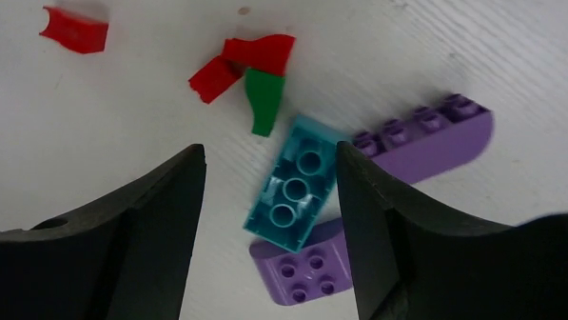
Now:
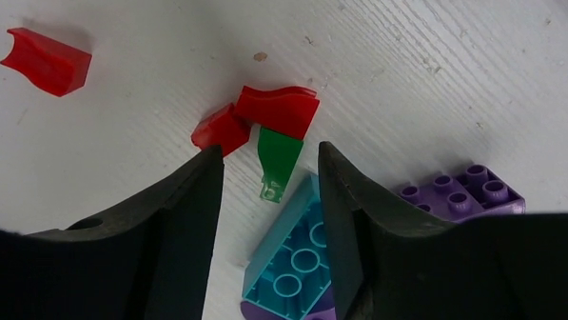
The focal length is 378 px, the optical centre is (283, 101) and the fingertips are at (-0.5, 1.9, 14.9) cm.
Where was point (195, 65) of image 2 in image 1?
[190, 23]
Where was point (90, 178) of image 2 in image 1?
[113, 128]
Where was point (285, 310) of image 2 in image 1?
[283, 241]
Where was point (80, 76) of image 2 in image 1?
[100, 41]
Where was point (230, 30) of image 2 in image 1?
out of view
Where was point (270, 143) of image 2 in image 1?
[256, 83]
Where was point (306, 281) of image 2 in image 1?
[299, 210]
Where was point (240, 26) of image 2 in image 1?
out of view
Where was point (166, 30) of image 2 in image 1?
out of view
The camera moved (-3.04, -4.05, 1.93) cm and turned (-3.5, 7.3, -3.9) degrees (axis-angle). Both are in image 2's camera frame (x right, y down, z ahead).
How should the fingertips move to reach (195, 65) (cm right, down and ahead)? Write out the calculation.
In image 1: (190, 23)
Lens distortion: small
With the camera's turn undone = (190, 23) rotated by (3.5, -7.3, 3.9) degrees = (142, -13)
Shift in y = -13 − 65 = -78 px
Pixels from centre = -13 − 101 = -114 px
Depth = (focal length × move down − pixels from centre × move ahead) ÷ shift = (378 × (-4.05) − (-114) × 1.93) ÷ (-78) = (-1530.9 − (-220.02)) ÷ (-78) = -1310.88 ÷ (-78) = 16.8 cm
Right of the camera = (x − centre x) × depth ÷ focal length = (195 − 283) × 16.8 ÷ 378 = -3.9 cm
Down from the camera = (y − centre y) × depth ÷ focal length = (65 − 101) × 16.8 ÷ 378 = -1.6 cm
Offset = (right, down, depth) − fingertips = (-3.9, -1.6, 16.8) − (-0.5, 1.9, 14.9) = (-3.4, -3.5, 1.9) cm
Is that point where the fingertips would close? no
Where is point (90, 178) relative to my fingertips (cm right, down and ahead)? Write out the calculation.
In image 1: (113, 128)
Lens distortion: small
With the camera's turn undone = (113, 128) rotated by (3.5, -7.3, 3.9) degrees = (51, 92)
Shift in y = 92 − 178 = -86 px
Pixels from centre = 92 − 101 = -9 px
Depth = (focal length × move down − pixels from centre × move ahead) ÷ shift = (378 × (-4.05) − (-9) × 1.93) ÷ (-86) = (-1530.9 − (-17.37)) ÷ (-86) = -1513.53 ÷ (-86) = 17.6 cm
Right of the camera = (x − centre x) × depth ÷ focal length = (90 − 283) × 17.6 ÷ 378 = -9.0 cm
Down from the camera = (y − centre y) × depth ÷ focal length = (178 − 101) × 17.6 ÷ 378 = 3.6 cm
Offset = (right, down, depth) − fingertips = (-9.0, 3.6, 17.6) − (-0.5, 1.9, 14.9) = (-8.5, 1.7, 2.7) cm
Is that point where the fingertips would close? no
